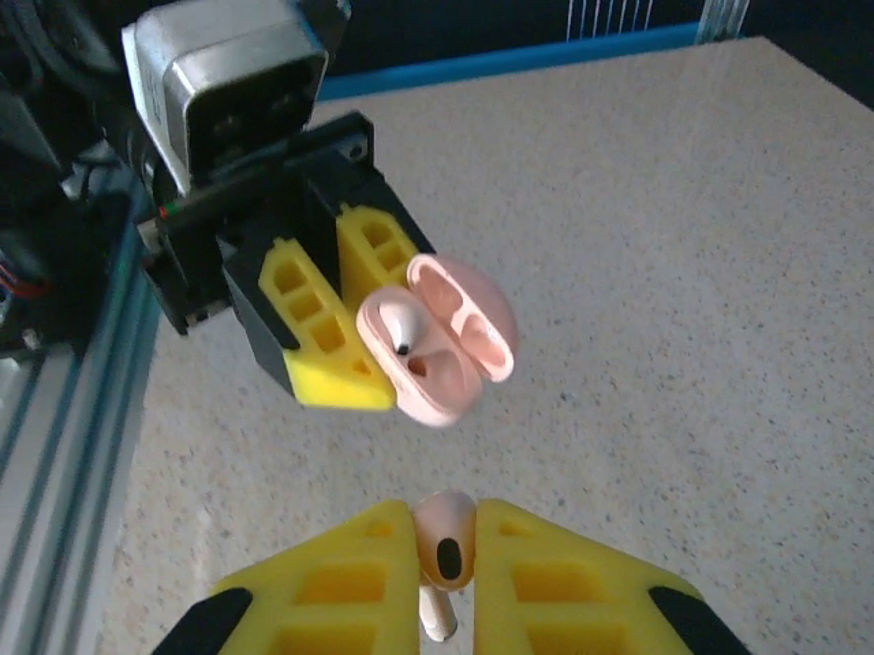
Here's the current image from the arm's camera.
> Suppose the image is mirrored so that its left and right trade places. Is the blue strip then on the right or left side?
Left.
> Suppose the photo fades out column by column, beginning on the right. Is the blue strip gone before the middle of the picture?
Yes.
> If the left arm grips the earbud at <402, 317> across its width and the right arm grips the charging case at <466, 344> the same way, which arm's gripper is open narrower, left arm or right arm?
Left arm.
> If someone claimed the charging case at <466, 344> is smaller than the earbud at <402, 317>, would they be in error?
Yes.
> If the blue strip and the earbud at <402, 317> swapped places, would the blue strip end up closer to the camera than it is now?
Yes.
